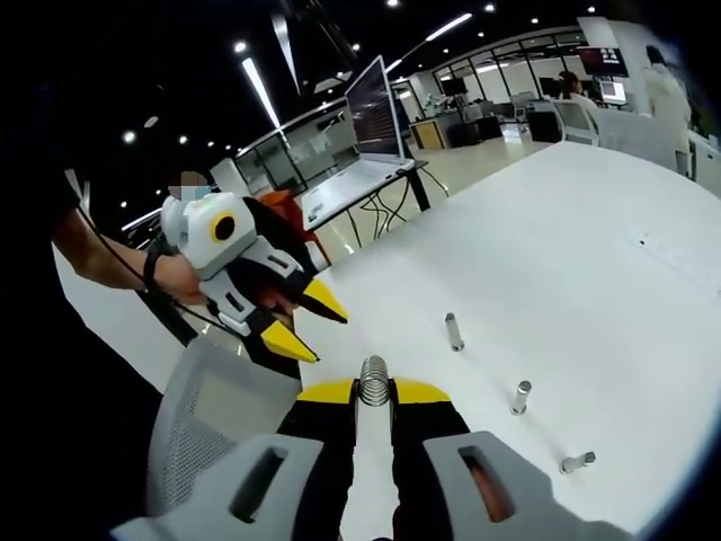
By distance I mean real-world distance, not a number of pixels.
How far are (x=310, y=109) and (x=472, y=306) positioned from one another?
5801 mm

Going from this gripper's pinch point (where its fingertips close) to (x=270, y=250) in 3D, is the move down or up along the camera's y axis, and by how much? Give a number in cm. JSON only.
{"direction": "up", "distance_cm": 8.7}

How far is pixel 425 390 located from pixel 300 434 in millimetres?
55

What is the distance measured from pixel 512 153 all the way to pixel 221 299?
3.982m

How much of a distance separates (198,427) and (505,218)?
0.606 metres

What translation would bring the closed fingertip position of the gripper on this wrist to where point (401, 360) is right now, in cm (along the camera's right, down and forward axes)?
(3.6, 4.5, 16.2)

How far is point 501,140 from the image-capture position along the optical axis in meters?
3.586

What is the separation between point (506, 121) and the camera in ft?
11.856

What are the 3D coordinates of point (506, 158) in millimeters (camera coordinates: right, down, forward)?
(1992, -1716, 2755)

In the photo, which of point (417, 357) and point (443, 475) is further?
point (417, 357)

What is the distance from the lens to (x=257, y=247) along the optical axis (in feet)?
0.734

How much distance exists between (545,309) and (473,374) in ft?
0.416

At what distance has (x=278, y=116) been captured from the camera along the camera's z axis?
13.785 ft

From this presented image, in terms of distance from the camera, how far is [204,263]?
17.2cm

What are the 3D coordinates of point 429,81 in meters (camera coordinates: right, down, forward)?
(1.370, -4.438, 3.975)

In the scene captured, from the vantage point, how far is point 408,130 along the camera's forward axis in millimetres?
4756

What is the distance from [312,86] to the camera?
3750 millimetres

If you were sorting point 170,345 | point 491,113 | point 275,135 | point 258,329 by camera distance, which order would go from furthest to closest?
point 275,135 → point 491,113 → point 170,345 → point 258,329

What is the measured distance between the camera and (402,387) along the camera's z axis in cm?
9.6

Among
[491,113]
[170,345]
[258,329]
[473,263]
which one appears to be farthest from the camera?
[491,113]

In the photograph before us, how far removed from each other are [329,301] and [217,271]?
0.114 m

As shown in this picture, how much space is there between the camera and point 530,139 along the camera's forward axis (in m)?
3.226

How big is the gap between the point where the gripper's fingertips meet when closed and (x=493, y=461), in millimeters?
89

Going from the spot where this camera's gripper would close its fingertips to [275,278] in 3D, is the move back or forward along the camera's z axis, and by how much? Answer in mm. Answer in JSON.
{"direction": "forward", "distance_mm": 90}

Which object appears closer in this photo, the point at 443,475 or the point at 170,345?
the point at 443,475

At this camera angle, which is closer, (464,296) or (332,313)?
(332,313)

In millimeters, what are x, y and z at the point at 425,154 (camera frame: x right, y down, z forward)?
(1170, -2551, 4474)
